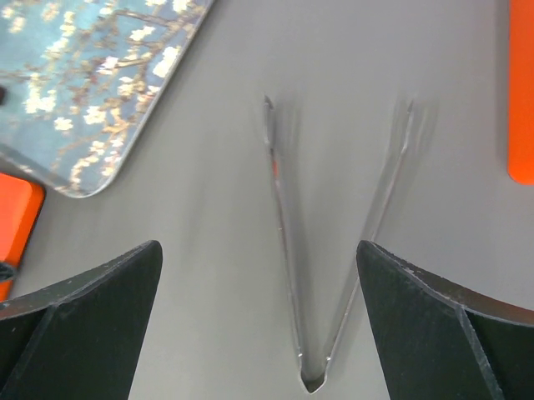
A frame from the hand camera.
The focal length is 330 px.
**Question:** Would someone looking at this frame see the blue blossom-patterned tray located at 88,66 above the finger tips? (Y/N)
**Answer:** Y

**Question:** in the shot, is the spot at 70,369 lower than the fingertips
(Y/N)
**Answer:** Y

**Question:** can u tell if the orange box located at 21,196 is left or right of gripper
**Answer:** Left

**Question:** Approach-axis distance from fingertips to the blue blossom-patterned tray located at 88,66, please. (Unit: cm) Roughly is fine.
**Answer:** Roughly 30 centimetres

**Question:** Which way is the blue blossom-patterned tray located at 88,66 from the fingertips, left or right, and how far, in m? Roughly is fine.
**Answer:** 0.21 metres to the left

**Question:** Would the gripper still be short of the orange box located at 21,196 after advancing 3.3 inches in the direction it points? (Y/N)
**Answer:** Y

